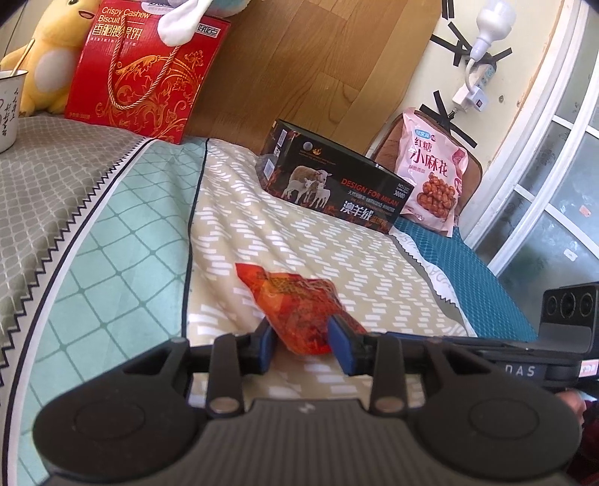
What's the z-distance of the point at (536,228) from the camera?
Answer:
21.4 inches
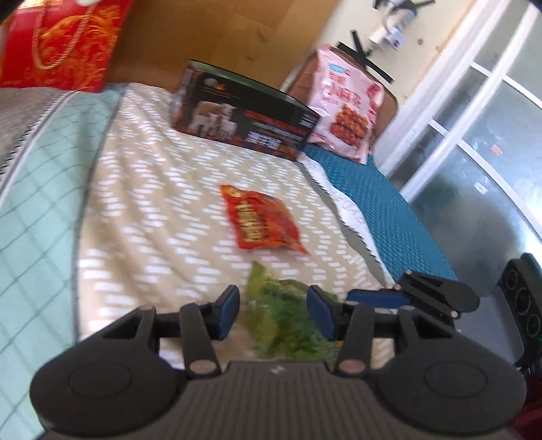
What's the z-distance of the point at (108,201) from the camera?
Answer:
6.1 inches
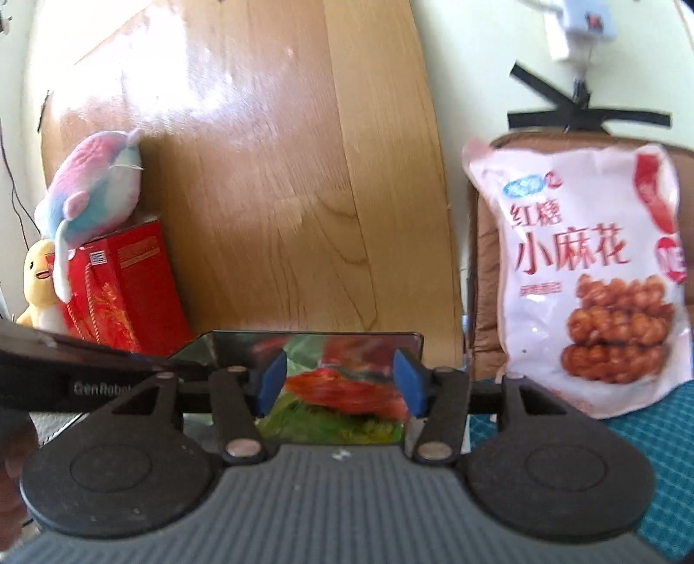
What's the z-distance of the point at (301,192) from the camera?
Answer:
12.8 inches
